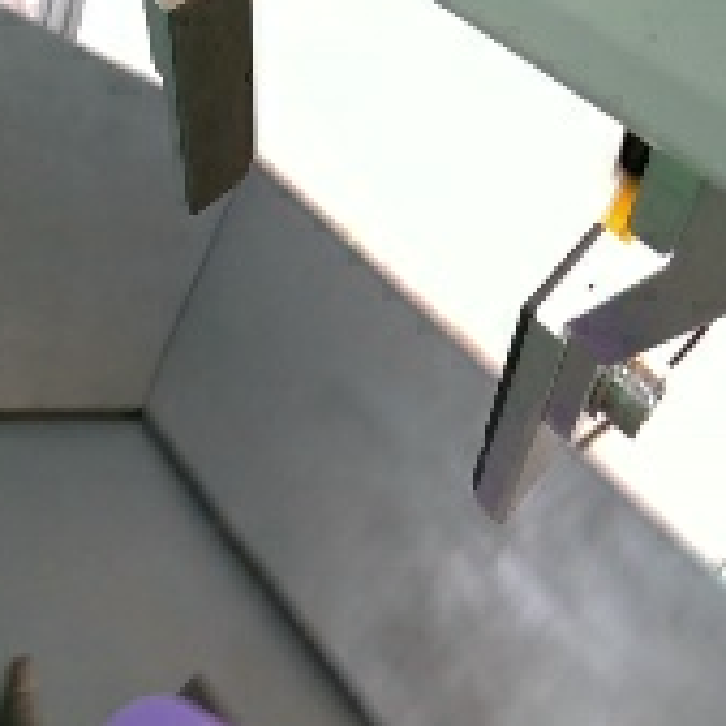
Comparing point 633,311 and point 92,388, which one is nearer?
point 633,311

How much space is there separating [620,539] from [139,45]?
72.5cm

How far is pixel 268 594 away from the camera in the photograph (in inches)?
16.95

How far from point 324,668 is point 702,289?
35.6 cm

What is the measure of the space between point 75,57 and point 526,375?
46.4 centimetres

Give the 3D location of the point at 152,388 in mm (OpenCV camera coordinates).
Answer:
(-160, 15, 502)

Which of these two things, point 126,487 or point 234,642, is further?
point 126,487

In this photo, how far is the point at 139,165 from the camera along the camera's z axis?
0.514 meters

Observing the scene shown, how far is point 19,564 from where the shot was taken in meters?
0.330

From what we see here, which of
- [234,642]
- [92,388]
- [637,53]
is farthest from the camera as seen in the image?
[92,388]

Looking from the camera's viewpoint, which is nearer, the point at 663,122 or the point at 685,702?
the point at 663,122

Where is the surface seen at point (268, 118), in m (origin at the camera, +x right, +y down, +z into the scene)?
(-0.100, -0.192, 0.719)

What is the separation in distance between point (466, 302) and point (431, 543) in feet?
0.699

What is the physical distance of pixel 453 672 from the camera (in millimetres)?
394

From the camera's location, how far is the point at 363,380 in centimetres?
49.7

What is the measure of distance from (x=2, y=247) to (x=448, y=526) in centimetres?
31.7

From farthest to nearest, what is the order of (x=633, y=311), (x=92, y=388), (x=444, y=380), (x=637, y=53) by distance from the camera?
(x=444, y=380) → (x=92, y=388) → (x=633, y=311) → (x=637, y=53)

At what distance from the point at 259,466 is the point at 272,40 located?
1.311ft

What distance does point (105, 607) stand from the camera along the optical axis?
34.3 centimetres

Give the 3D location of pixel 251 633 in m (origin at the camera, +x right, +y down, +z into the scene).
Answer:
(-0.067, 0.123, 0.394)

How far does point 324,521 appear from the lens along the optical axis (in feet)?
1.453

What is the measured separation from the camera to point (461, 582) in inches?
16.58

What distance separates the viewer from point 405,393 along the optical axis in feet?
1.609
